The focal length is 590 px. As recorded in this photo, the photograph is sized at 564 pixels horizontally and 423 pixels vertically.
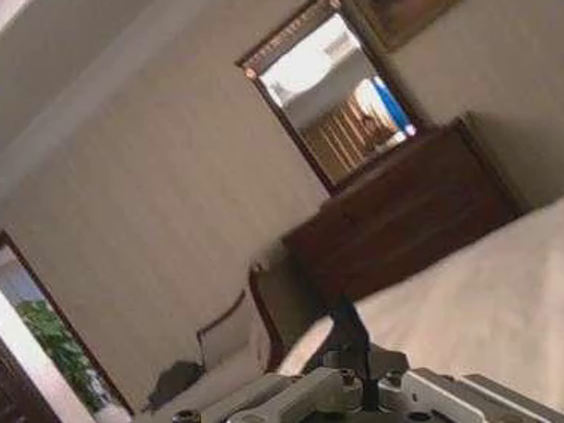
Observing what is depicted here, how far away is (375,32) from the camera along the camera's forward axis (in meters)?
3.201

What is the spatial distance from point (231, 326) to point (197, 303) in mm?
301

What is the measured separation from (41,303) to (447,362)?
4343 millimetres

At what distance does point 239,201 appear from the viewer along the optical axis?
3728mm

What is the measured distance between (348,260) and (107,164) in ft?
6.138

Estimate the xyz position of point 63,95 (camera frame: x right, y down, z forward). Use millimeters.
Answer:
(-1363, -729, 3834)

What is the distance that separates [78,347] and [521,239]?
14.080 ft

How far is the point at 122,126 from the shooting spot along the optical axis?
153.57 inches

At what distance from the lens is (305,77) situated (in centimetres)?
338.2

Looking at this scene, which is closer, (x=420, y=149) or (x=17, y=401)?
(x=420, y=149)

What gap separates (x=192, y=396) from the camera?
11.264ft

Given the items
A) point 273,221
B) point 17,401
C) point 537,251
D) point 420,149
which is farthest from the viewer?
point 17,401

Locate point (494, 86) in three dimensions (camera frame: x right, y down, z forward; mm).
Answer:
(1127, -666, 3047)

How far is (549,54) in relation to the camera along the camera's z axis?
2.913 m

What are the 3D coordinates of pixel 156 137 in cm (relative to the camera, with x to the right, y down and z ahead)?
(-78.7, -46.9, 382.7)

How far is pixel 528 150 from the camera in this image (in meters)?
3.053

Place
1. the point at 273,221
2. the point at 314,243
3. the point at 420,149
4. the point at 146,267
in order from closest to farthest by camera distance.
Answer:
the point at 420,149, the point at 314,243, the point at 273,221, the point at 146,267

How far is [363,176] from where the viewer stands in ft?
9.863

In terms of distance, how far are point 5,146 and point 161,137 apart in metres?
1.070

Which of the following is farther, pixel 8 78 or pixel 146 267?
pixel 146 267

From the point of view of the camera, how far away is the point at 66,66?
359.4 centimetres

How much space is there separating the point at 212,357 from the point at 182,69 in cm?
188.3

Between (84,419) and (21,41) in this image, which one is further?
(84,419)
